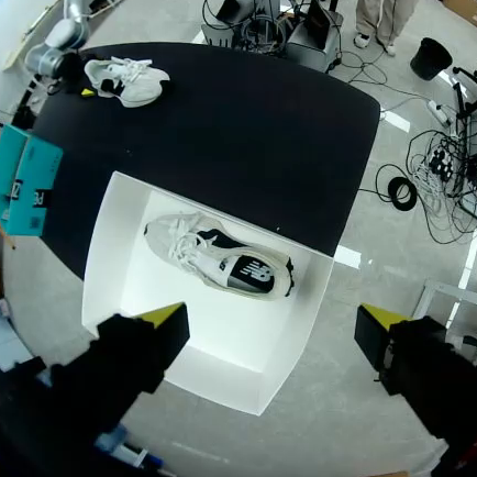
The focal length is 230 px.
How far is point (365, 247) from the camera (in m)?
1.19
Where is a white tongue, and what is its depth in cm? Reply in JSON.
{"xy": [217, 270], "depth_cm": 34.6}
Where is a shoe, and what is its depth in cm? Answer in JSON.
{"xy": [192, 242], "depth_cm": 37.2}
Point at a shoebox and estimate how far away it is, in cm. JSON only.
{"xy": [244, 347], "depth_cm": 44.2}
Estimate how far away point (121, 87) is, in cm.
40.3
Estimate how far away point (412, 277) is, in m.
1.18
